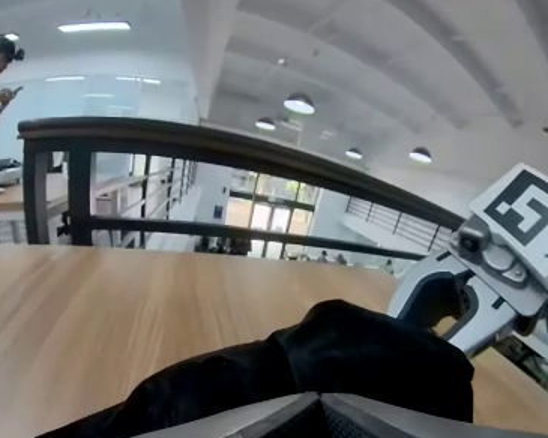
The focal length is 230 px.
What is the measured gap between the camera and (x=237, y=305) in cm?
32.4

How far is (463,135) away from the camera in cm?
490.4

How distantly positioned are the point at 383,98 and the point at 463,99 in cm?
186.8

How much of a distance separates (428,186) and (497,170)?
1959 millimetres

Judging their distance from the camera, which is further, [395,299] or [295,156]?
[295,156]

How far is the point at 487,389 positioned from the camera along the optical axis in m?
0.179

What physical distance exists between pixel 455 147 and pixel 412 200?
646.4 cm

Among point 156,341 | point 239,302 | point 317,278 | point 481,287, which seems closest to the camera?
point 481,287

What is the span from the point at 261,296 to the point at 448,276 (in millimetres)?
280

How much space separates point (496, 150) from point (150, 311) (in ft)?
23.529

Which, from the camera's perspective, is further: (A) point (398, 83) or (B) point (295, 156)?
(A) point (398, 83)

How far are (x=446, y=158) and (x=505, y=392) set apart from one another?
704.4 cm

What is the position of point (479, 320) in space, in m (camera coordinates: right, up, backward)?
(0.154, -0.068, -0.117)

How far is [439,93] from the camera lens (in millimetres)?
4256

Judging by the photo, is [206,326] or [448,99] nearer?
[206,326]

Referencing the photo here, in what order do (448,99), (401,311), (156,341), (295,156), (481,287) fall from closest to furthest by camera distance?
1. (481,287)
2. (401,311)
3. (156,341)
4. (295,156)
5. (448,99)

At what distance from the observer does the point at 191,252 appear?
488 millimetres

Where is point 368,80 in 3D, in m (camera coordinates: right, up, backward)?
(1.978, 3.264, -4.785)

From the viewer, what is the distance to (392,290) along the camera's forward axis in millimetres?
496

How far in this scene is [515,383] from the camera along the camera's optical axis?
18.2 cm

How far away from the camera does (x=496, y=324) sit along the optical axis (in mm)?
105

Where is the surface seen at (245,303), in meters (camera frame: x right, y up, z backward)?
(-0.046, -0.126, -0.331)

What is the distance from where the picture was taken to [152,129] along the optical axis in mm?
491
